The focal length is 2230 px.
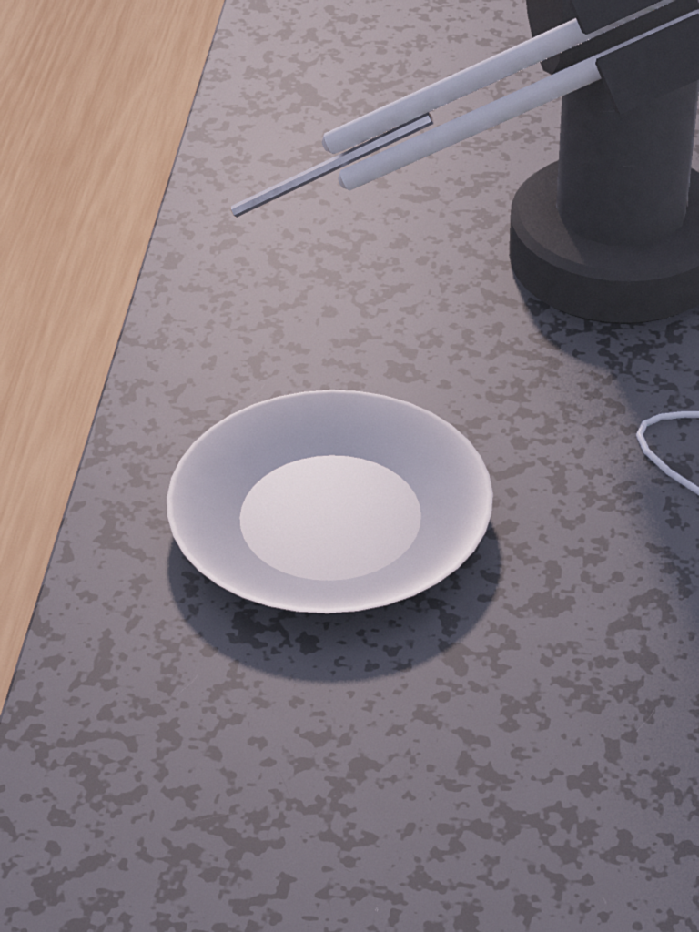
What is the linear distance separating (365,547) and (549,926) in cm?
22.5

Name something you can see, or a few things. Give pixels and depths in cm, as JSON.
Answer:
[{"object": "plate", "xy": [329, 501], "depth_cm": 106.7}]

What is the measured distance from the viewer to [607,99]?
3.625ft

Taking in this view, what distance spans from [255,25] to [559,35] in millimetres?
811

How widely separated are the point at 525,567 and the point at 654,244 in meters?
0.219

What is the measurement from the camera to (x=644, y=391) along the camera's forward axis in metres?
1.128

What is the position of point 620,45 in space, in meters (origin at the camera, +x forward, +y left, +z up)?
(0.609, -0.074, 0.115)

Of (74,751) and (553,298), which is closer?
(74,751)

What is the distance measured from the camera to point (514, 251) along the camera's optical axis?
1.188 metres

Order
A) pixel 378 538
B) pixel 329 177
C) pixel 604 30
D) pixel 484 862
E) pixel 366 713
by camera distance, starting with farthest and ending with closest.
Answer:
pixel 329 177, pixel 378 538, pixel 366 713, pixel 484 862, pixel 604 30

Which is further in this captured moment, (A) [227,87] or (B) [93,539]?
(A) [227,87]

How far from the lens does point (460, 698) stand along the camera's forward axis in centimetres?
97.7

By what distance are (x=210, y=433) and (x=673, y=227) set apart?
27.3 centimetres

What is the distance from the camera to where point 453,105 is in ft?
4.349

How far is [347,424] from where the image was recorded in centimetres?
109.7

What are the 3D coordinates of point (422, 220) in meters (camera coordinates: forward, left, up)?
(1.240, -0.041, 0.136)

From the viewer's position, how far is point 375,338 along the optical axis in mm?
1164

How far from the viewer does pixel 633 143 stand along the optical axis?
3.668 feet
